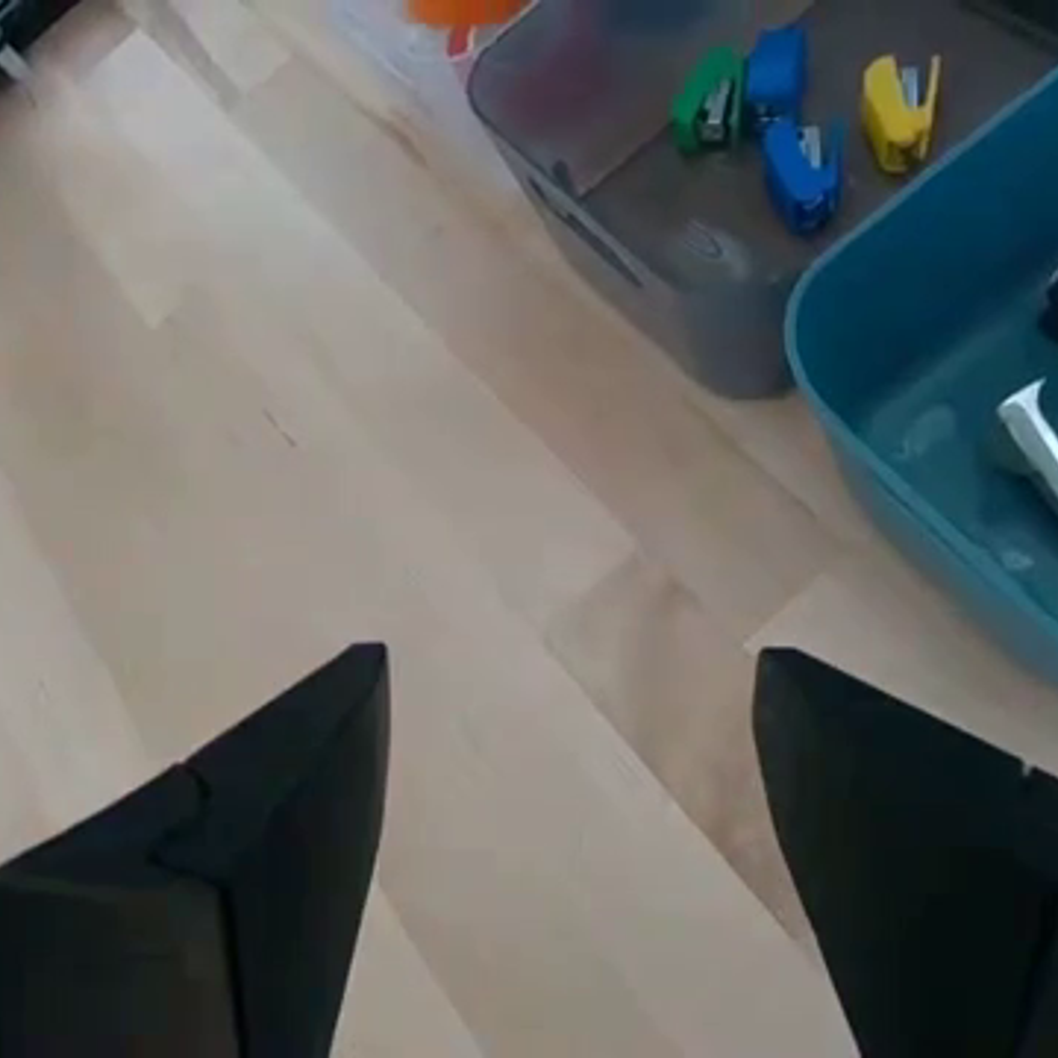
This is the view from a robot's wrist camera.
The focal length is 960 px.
The blue stapler at 800,163: how long?
0.038 m
To grasp the blue stapler at 800,163, what opening width is needed?
0.025 m
How far back from the lens is the blue stapler at 800,163?
0.336 m
